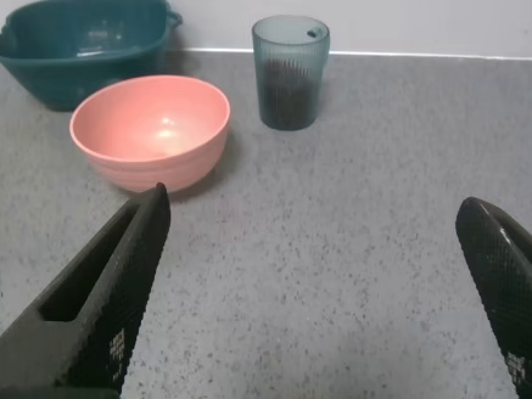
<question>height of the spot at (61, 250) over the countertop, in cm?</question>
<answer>Around 0.0cm.</answer>
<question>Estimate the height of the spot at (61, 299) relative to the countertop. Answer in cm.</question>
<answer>Around 20.0cm.</answer>
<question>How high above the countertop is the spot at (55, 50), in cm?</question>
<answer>Around 3.1cm.</answer>
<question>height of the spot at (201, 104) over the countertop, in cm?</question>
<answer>Around 5.2cm.</answer>
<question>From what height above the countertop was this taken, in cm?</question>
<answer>Around 27.1cm.</answer>
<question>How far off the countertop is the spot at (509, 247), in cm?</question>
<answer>Around 19.8cm.</answer>
